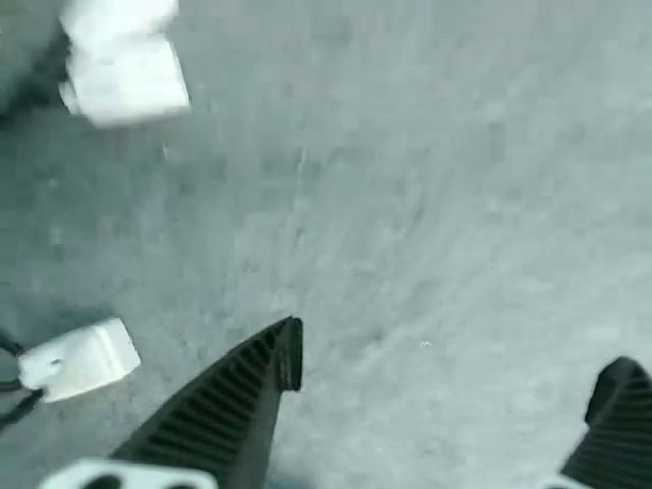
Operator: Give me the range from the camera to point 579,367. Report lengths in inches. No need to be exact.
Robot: 10
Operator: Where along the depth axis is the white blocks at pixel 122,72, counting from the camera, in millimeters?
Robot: 223
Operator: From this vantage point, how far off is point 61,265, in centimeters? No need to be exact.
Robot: 25
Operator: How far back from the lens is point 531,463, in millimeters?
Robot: 265
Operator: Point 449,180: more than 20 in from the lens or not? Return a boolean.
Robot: false
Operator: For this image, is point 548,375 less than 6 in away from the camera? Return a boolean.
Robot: false
